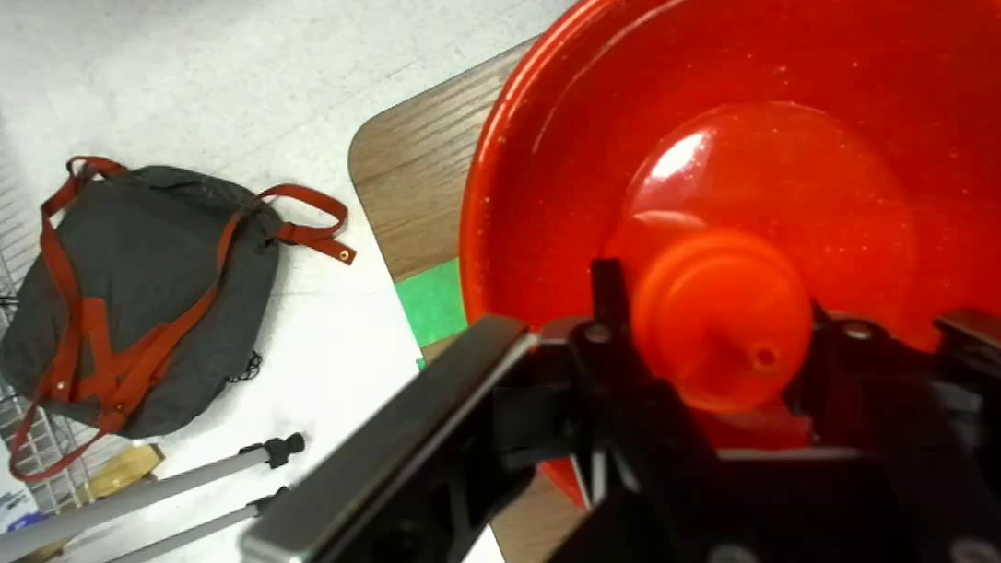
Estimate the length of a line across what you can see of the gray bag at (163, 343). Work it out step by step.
True size ~ 39.4 cm
Opposite edges: (134, 439), (214, 177)
Size in pixels = sqrt((214 - 134)**2 + (439 - 177)**2) = 274 px
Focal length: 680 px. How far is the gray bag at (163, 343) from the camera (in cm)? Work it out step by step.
Distance from the camera = focal length * true size / size in pixels = 680 * 39.4 / 274 = 97.8 cm
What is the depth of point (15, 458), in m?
0.963
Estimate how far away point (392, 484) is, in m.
0.088
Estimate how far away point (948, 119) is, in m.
0.181
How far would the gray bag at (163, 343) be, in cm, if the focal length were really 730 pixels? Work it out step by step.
Distance from the camera = focal length * true size / size in pixels = 730 * 39.4 / 274 = 105.0 cm
